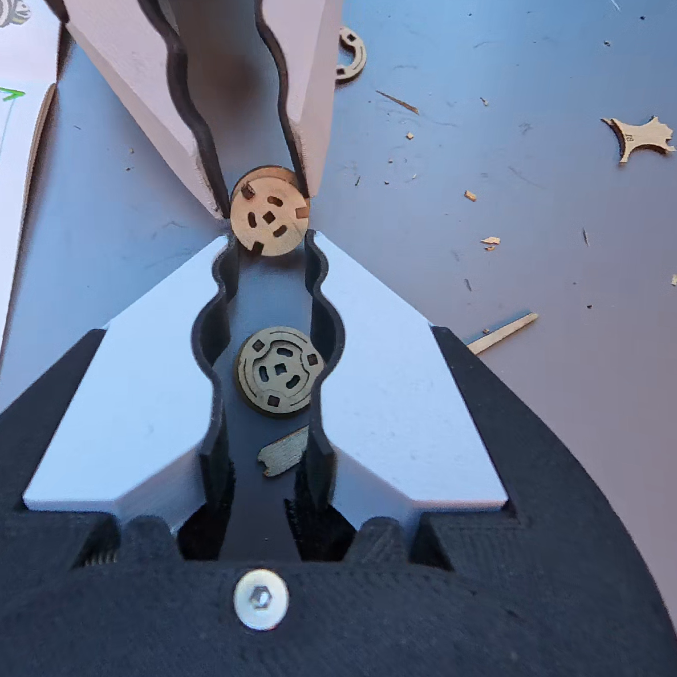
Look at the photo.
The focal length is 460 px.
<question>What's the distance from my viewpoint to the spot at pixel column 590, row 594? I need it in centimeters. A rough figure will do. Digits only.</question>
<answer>6</answer>
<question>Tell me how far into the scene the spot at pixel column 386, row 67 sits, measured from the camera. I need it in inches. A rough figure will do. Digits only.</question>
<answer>7</answer>
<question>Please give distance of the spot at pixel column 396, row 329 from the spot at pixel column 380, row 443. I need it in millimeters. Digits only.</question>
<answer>29</answer>
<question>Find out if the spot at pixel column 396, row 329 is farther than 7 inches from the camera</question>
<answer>Nope</answer>
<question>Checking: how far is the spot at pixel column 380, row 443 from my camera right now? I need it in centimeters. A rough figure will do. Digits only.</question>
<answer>8</answer>
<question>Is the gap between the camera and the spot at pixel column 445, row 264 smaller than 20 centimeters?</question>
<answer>Yep</answer>
